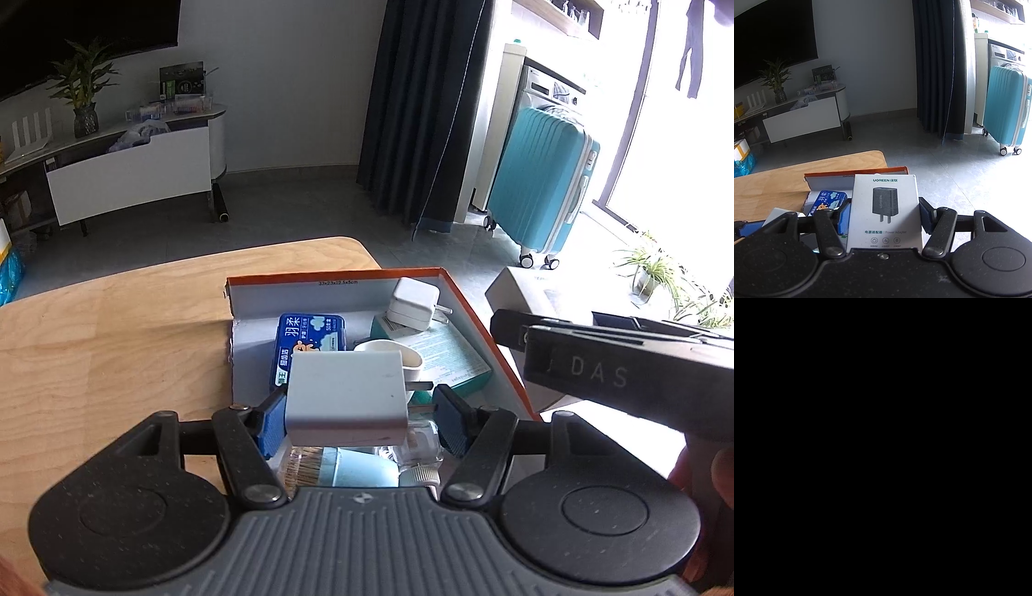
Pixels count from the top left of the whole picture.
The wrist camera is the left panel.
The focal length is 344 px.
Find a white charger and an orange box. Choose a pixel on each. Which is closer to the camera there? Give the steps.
White charger: pixel (346, 394), depth ≈ 13.2 cm
Orange box: pixel (477, 322), depth ≈ 31.0 cm
Compare the depths: 13.2 < 31.0
Closer to the camera: white charger
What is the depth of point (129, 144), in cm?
80.0
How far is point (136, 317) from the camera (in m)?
0.32
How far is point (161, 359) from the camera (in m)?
0.28
